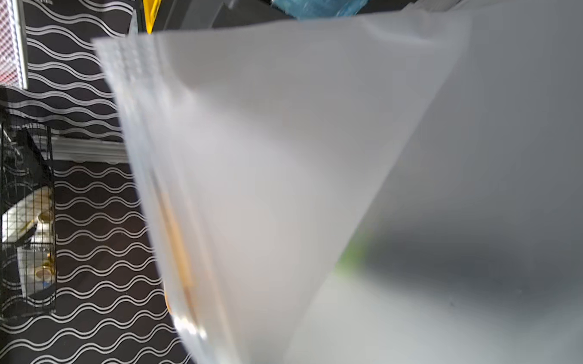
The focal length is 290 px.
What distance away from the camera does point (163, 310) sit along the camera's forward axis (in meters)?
0.715

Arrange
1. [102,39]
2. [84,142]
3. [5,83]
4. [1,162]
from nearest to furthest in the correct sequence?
[5,83] → [102,39] → [1,162] → [84,142]

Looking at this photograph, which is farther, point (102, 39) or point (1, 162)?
point (1, 162)

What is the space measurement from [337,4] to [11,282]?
73.5 centimetres

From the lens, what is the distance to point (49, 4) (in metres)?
0.411

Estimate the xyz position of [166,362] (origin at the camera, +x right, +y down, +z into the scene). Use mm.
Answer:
(-314, 423, 676)

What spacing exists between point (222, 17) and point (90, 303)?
69.0 cm

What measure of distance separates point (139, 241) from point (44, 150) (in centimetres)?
29.7

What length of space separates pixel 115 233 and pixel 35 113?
1.006 ft

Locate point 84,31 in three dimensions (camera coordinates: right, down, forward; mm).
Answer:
(-340, -231, 463)

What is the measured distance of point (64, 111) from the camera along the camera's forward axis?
620mm

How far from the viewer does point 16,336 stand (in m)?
0.532

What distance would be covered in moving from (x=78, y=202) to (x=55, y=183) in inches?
2.72

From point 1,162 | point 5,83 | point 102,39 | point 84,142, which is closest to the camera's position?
point 5,83

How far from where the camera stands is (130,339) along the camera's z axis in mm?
649

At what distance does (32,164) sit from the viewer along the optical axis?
561mm

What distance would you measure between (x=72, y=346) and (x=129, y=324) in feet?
0.384

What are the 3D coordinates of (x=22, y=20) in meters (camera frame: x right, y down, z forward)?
(-0.279, -0.156, 0.286)

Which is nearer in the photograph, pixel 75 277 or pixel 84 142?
pixel 75 277

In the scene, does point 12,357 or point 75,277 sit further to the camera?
point 75,277

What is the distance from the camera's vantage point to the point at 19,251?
462mm

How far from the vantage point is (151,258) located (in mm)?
746

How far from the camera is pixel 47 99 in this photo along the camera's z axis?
57.4 cm
